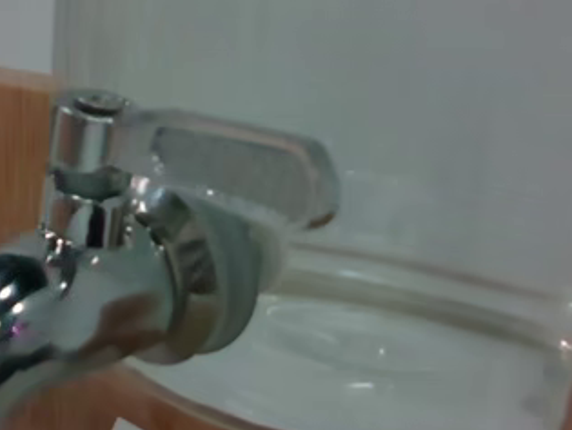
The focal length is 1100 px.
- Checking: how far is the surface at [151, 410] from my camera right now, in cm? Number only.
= 21.1
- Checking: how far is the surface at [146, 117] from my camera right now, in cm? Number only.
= 15.9
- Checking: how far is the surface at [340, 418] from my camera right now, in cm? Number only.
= 20.1
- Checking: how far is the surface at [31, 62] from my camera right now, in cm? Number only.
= 63.2
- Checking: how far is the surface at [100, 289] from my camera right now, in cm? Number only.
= 17.2
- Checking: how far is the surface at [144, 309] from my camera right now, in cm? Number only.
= 17.8
